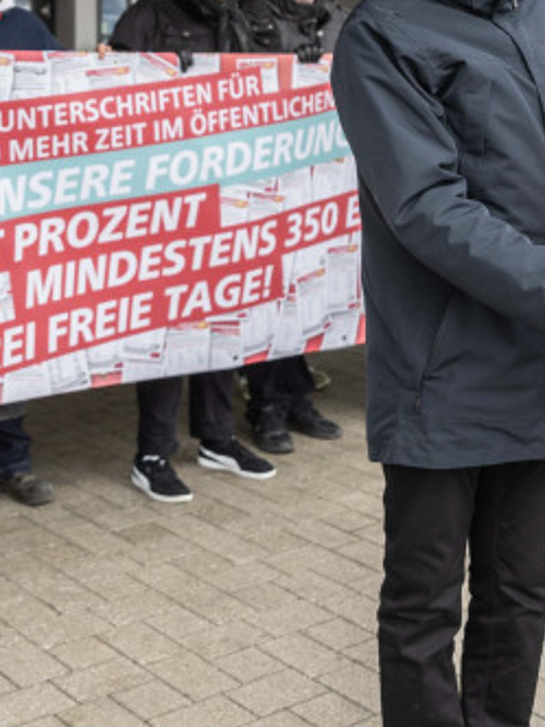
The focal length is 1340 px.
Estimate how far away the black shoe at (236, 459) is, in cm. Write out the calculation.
Edge pixels: (197, 448), (276, 468)
Actual size across the view ≈ 33.7 cm
Size in the image = √((276 - 197)² + (468 - 448)²) = 81 px
Depth = focal length · actual size / size in the image = 1340 · 33.7 / 81 = 557.5 cm
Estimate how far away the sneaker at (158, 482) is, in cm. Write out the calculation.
Edge pixels: (140, 456), (175, 503)
Actual size across the view ≈ 22.9 cm
Size in the image = √((175 - 140)² + (503 - 456)²) = 59 px
Depth = focal length · actual size / size in the image = 1340 · 22.9 / 59 = 520.1 cm
